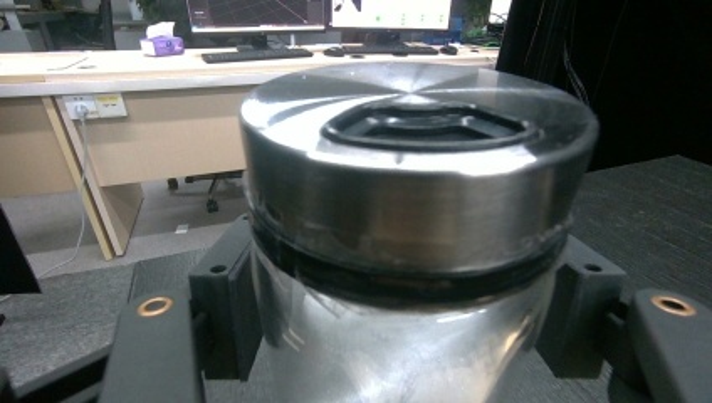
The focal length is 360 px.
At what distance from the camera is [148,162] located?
137.3cm

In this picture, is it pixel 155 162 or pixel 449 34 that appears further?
pixel 449 34

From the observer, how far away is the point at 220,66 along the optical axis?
133.3cm

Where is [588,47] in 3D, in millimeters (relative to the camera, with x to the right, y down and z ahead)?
(806, -527, 1239)

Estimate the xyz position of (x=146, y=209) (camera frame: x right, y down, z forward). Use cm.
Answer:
(-106.2, 4.0, 186.0)

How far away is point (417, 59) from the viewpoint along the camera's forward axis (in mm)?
1540

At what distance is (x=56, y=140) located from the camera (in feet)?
4.036

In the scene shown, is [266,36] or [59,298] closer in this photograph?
[59,298]

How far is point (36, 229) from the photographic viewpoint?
170.8 centimetres

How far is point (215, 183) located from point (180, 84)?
76.8cm

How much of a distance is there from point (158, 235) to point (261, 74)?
2.975 ft

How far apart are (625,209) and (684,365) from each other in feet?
0.990

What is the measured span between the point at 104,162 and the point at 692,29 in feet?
6.322

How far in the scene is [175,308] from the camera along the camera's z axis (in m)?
0.063

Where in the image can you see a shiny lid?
(418,126)

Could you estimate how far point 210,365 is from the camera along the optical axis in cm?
7.5

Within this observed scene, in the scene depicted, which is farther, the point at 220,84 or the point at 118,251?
the point at 118,251

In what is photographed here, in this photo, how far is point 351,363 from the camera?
6.1 cm
